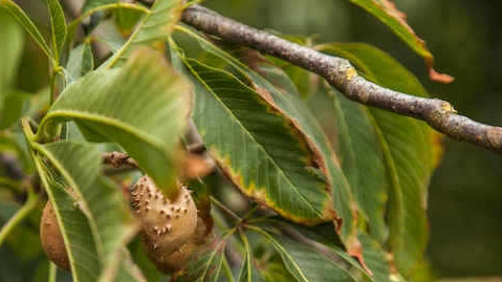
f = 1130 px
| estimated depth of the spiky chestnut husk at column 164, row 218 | 55.1 cm |
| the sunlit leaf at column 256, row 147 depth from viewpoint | 56.6 cm |
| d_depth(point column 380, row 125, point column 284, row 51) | 9.0 cm |
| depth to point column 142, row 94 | 45.5 cm |
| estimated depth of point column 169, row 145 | 43.5 cm |
